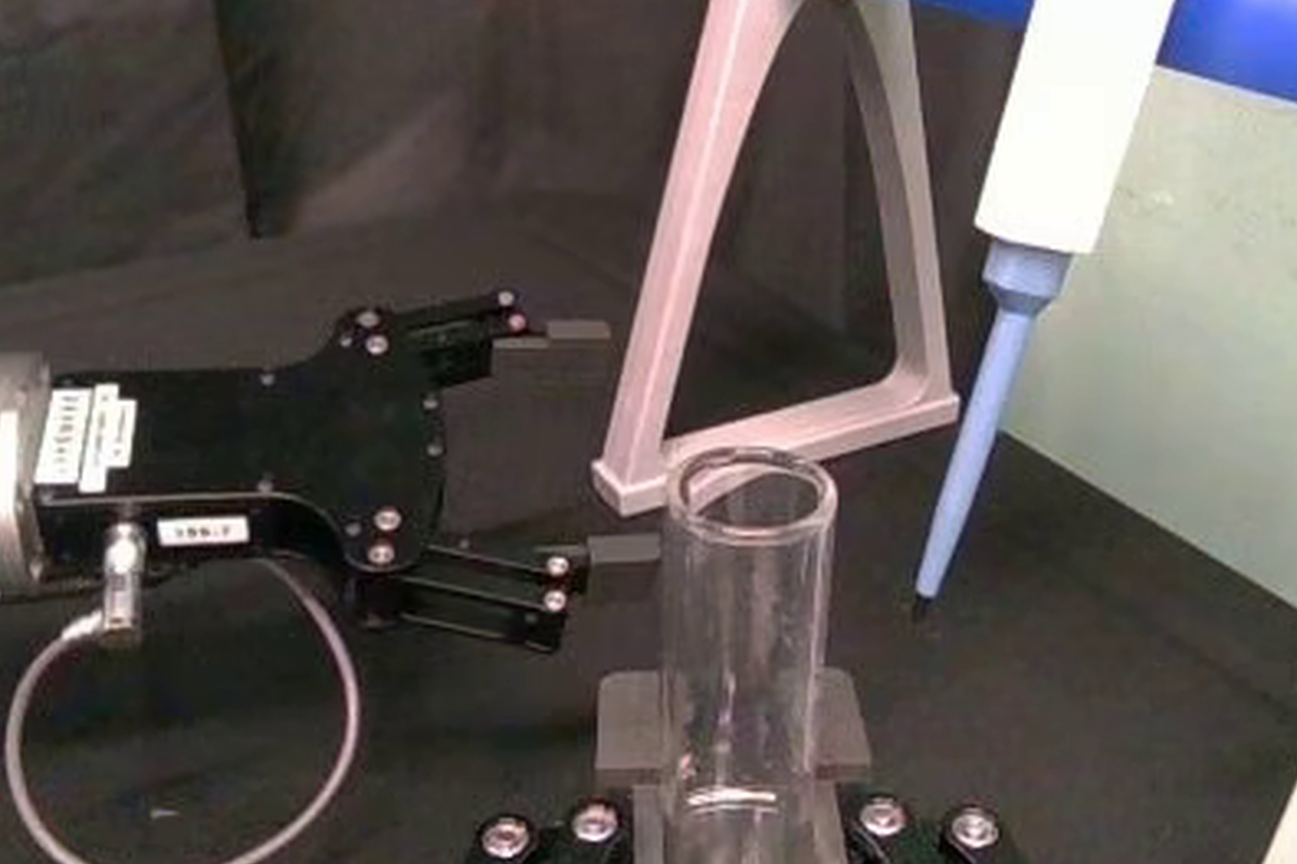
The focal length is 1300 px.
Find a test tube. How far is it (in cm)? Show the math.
Position in the image: (750, 510)
Edges: (663, 709), (811, 714)
Size in the image = √((811 - 663)² + (714 - 709)²) = 148 px
Actual size ≈ 1.6 cm
Distance = focal length × actual size / size in the image = 1300 × 1.6 / 148 = 14.1 cm
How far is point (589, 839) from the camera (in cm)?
13.9
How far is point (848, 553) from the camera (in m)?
0.49
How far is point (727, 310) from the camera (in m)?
0.67
